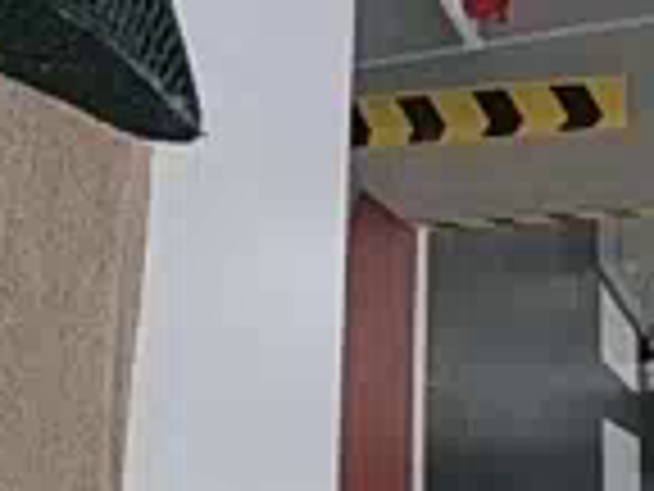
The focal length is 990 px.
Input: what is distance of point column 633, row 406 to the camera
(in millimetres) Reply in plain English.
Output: The distance between the lens and point column 633, row 406 is 7840 millimetres.
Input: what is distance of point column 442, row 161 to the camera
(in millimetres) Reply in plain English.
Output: The distance between the lens and point column 442, row 161 is 2593 millimetres.
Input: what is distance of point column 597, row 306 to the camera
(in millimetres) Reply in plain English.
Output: The distance between the lens and point column 597, row 306 is 6559 millimetres.
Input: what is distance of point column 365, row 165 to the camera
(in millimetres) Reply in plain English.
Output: The distance between the lens and point column 365, row 165 is 2667 millimetres.
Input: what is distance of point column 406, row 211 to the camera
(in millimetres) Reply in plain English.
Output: The distance between the lens and point column 406, row 211 is 3015 millimetres.
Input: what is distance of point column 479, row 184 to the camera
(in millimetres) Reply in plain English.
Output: The distance between the lens and point column 479, row 184 is 2752 millimetres.
